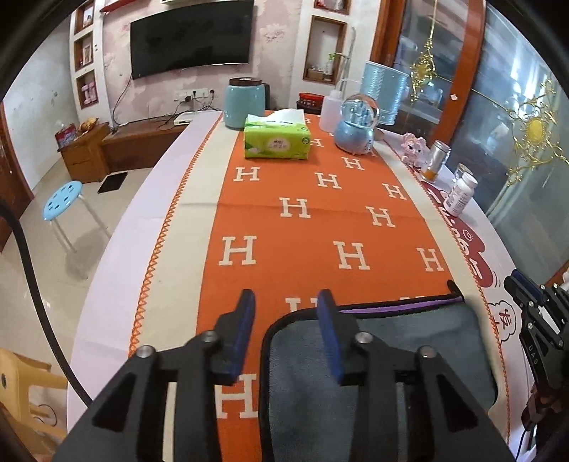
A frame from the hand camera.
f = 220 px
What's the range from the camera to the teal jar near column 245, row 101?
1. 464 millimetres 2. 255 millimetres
1
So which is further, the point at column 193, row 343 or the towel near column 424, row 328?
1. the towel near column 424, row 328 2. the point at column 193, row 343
1
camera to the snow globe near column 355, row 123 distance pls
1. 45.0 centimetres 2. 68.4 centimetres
1
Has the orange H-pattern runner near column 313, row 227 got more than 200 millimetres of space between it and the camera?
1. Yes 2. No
1
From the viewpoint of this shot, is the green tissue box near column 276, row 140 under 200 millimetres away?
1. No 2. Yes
1
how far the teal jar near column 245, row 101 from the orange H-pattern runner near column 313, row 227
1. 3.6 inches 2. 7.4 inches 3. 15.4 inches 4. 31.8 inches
3
